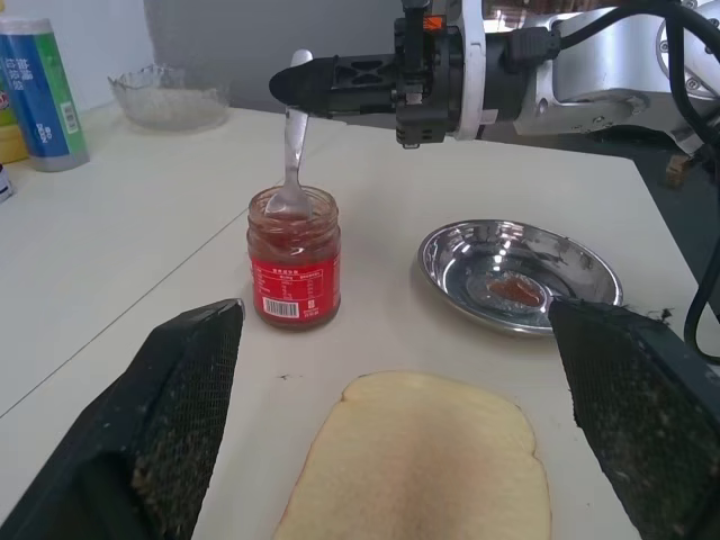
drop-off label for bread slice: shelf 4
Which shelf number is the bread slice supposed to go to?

Shelf 4

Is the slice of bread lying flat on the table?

Yes, it's flat on the table

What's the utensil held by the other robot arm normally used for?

Scooping or eating food

In the actual world, the spoon at 295,136 is how far from point 405,443? Tell me briefly.

approx 16.9 cm

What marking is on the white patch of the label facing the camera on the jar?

It has a black-and-white barcode.

